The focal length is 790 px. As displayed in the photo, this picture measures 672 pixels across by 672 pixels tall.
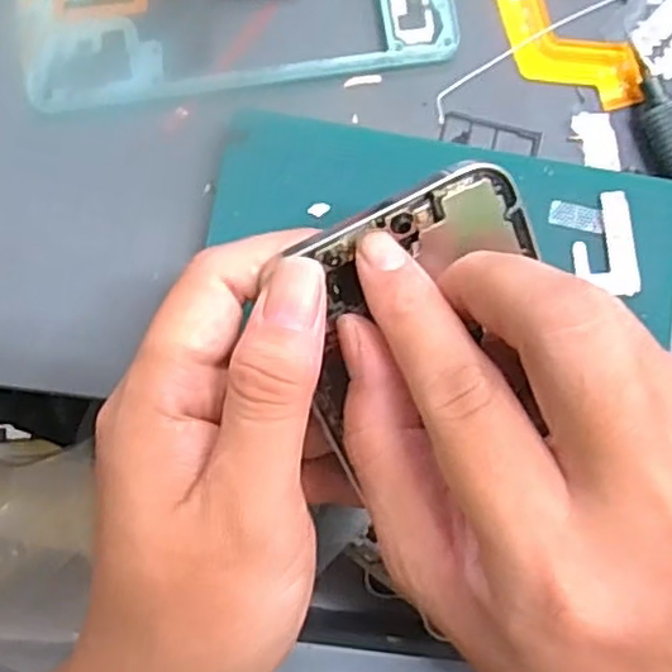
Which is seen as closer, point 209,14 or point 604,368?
point 604,368

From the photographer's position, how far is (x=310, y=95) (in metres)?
0.300

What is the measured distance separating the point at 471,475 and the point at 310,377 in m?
0.051

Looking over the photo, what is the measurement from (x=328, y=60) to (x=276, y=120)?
3.7 centimetres

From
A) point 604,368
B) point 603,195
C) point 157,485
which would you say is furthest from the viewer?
point 603,195

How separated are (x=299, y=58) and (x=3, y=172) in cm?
11.8

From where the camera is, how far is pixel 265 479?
20.2 cm

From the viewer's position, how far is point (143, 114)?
29.2cm

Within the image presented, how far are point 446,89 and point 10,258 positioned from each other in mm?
176

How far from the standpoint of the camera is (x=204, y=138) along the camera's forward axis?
0.292m

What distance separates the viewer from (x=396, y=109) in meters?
0.302

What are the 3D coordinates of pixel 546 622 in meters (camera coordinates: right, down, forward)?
(0.045, 0.061, 0.173)

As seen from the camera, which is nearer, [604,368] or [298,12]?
[604,368]

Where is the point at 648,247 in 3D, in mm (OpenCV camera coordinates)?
(110, -31, 283)

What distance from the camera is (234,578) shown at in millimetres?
201

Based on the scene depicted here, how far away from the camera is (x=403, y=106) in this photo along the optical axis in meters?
0.302

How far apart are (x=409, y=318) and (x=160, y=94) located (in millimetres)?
152

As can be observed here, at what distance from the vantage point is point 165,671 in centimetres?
20.5

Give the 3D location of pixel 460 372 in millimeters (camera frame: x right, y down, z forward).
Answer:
(29, 9, 189)

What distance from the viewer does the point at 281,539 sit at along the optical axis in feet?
0.663

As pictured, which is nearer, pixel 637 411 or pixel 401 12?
pixel 637 411

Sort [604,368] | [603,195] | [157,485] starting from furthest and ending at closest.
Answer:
[603,195], [157,485], [604,368]

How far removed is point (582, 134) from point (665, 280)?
65mm
